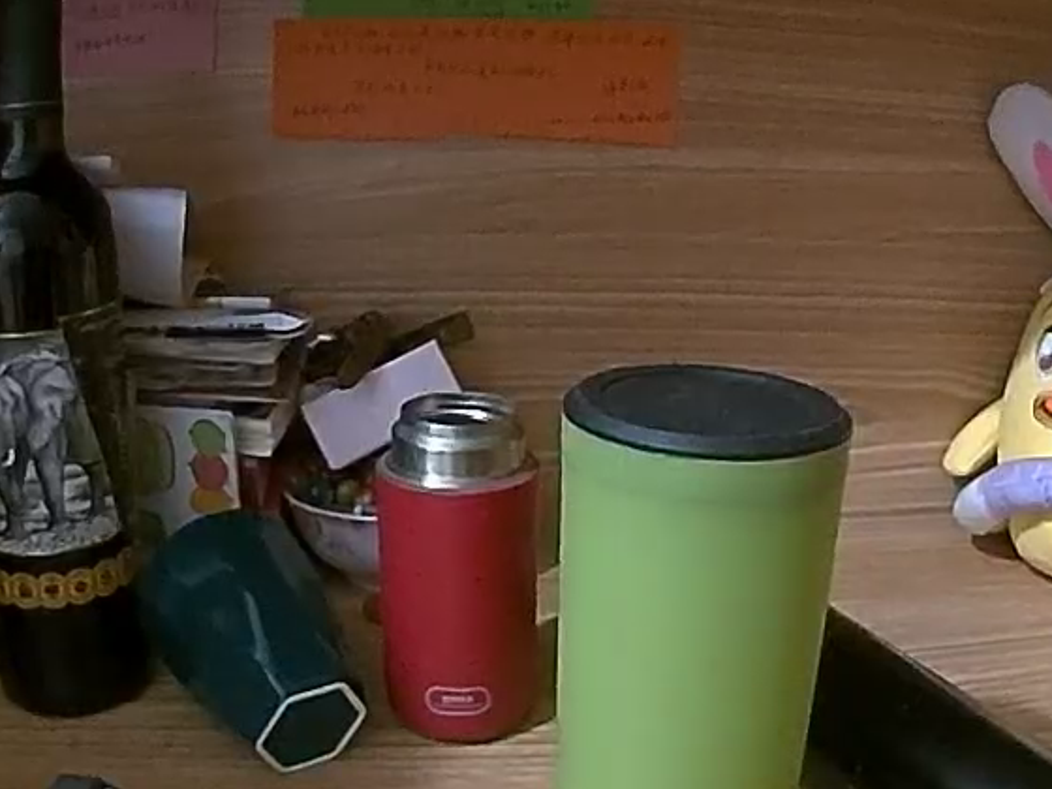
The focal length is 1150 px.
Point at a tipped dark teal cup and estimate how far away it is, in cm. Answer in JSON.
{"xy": [263, 637], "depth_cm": 40.2}
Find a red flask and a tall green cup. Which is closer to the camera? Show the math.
Red flask: at (455, 590), depth ~ 41.5 cm
Tall green cup: at (680, 712), depth ~ 25.5 cm
Comparison: 25.5 < 41.5
Closer to the camera: tall green cup
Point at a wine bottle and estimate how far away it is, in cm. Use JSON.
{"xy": [47, 412], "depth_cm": 38.5}
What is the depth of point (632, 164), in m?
0.59
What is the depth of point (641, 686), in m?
0.26
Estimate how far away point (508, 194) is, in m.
0.59
